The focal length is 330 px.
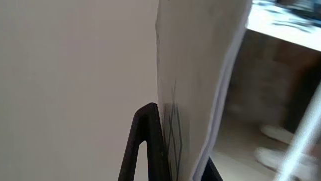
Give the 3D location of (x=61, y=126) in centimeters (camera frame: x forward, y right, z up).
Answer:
(32.2, -10.1, -3.6)

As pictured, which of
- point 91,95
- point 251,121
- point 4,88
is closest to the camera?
point 4,88

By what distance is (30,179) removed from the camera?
0.324 m

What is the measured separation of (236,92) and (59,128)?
1.624m

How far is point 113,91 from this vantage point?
13.64 inches

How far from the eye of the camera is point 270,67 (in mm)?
1769

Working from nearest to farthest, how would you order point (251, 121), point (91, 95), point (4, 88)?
1. point (4, 88)
2. point (91, 95)
3. point (251, 121)

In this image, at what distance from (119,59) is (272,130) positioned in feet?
5.235

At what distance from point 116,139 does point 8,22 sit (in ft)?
0.601

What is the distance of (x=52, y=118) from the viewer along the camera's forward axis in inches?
12.25

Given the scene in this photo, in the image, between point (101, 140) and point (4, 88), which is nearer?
point (4, 88)

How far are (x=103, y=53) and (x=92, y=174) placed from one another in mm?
153

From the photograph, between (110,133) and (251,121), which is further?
(251,121)

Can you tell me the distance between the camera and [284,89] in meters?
1.762

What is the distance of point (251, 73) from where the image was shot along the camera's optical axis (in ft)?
5.915

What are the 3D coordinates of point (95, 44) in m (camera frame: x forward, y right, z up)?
(0.308, -0.062, 0.043)

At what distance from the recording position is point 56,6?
0.269m

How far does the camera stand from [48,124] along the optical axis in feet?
1.021

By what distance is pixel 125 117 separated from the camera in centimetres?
37.5

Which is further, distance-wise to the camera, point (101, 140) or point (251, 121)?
point (251, 121)

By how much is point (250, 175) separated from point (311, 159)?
0.290m

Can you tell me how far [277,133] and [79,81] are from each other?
1.618 m

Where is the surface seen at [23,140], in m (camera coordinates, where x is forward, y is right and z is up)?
(0.299, -0.132, -0.047)
